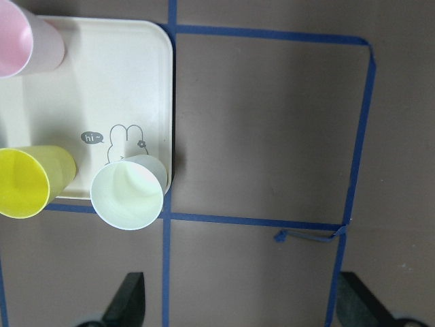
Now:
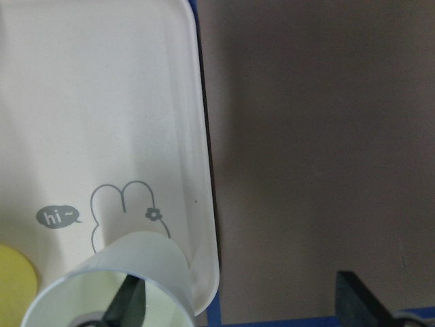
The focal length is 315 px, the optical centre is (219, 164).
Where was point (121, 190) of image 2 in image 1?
[126, 128]
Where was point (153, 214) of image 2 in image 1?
[141, 144]
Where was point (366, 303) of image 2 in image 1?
on the gripper
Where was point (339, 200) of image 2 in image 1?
[239, 151]
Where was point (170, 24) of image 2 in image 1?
[162, 49]
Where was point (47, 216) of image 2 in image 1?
[86, 137]
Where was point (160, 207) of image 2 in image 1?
[145, 140]
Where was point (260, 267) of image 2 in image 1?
[194, 182]
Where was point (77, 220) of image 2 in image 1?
[101, 141]
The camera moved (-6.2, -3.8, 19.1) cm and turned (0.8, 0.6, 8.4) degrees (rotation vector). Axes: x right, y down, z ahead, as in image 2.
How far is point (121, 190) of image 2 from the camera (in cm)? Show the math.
Match in image 1: (126, 128)
Lens distortion: small
Corrected for the turn = (126, 128) rotated by (-0.8, -0.6, -8.4) degrees = (119, 147)
Disparity in y = 147 - 190 = -43 px
Pixels from centre = 147 - 164 = -17 px
Depth = (focal length * move down - pixels from centre * move ahead) / disparity = (315 * (-3.8) - (-17) * 19.1) / (-43) = (-1197 - (-324.7)) / (-43) = -872.3 / (-43) = 20.3 cm
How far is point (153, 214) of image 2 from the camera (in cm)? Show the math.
Match in image 1: (141, 144)
Lens distortion: small
Corrected for the turn = (141, 144) rotated by (-0.8, -0.6, -8.4) degrees = (136, 160)
Disparity in y = 160 - 214 = -54 px
Pixels from centre = 160 - 164 = -4 px
Depth = (focal length * move down - pixels from centre * move ahead) / disparity = (315 * (-3.8) - (-4) * 19.1) / (-54) = (-1197 - (-76.4)) / (-54) = -1120.6 / (-54) = 20.8 cm
